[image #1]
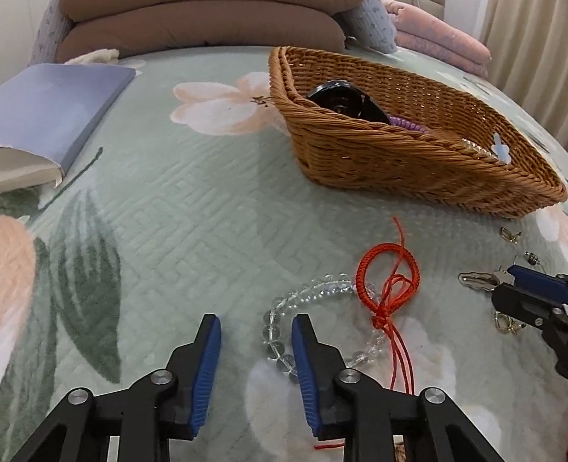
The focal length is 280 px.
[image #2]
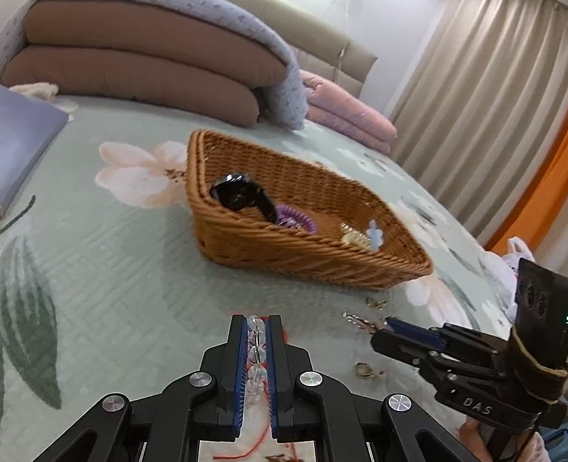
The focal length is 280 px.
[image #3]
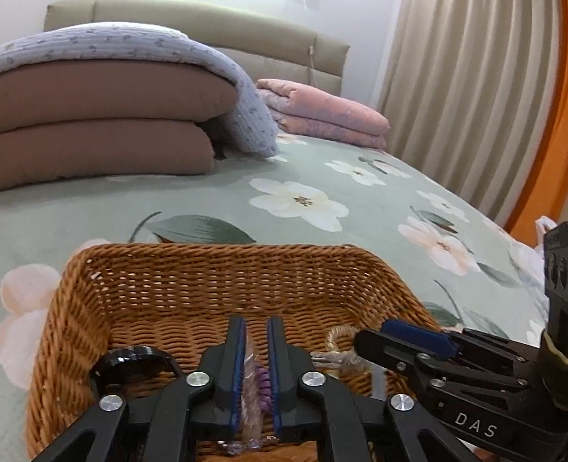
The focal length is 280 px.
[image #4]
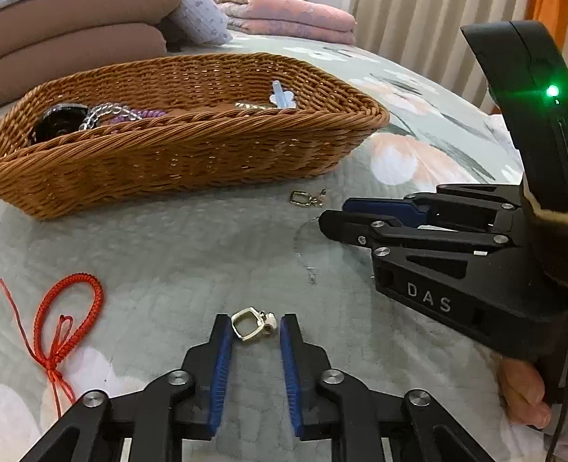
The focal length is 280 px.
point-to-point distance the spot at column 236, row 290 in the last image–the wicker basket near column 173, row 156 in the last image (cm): 8.0
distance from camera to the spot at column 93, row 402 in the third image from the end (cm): 10.6
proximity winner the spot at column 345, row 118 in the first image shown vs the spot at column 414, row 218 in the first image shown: spot at column 345, row 118 in the first image shown
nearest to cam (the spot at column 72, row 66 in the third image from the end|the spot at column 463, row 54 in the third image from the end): spot at column 72, row 66 in the third image from the end
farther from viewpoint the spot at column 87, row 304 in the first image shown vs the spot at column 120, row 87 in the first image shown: spot at column 120, row 87 in the first image shown
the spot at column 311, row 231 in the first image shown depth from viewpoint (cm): 16.7
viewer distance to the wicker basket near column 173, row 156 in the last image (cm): 14.4
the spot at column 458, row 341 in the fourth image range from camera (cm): 13.3
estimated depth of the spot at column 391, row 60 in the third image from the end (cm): 197.0
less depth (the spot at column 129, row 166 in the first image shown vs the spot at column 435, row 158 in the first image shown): spot at column 435, row 158 in the first image shown
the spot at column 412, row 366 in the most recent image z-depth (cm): 11.9
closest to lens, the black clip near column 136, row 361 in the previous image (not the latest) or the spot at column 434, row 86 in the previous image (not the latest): black clip near column 136, row 361 in the previous image (not the latest)
